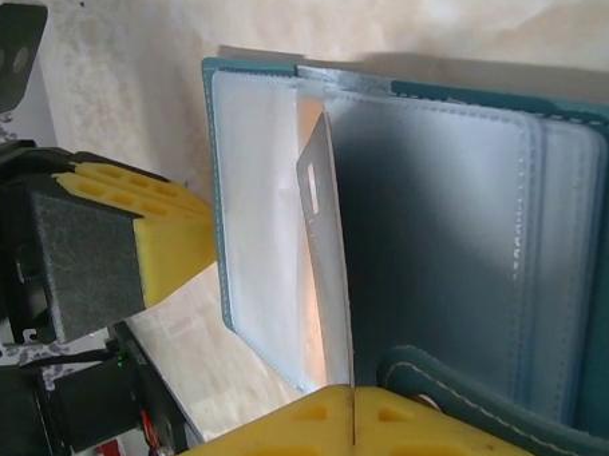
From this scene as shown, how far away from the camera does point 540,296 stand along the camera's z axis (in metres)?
0.081

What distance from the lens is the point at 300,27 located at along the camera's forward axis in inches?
5.39

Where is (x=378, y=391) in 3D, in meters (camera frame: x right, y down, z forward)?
(0.012, 0.027, 0.087)

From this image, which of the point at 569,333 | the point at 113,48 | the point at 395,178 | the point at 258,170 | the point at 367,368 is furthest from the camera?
the point at 113,48

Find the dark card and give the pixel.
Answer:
(327, 264)

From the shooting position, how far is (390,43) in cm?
10.9

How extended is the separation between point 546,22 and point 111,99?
313 millimetres

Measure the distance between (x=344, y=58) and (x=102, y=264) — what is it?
4.70 inches

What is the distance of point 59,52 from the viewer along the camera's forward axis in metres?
0.468

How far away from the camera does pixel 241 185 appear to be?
17.0 cm

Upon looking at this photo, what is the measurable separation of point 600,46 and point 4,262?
0.200 m

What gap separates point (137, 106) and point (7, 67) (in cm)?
10.7

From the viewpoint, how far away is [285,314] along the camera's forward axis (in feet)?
0.526

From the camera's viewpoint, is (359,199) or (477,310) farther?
(359,199)

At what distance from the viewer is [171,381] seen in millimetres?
385

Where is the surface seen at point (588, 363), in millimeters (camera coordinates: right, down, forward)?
(43, 21, 77)

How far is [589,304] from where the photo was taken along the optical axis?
7.5cm

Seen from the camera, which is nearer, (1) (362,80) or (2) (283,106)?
(1) (362,80)
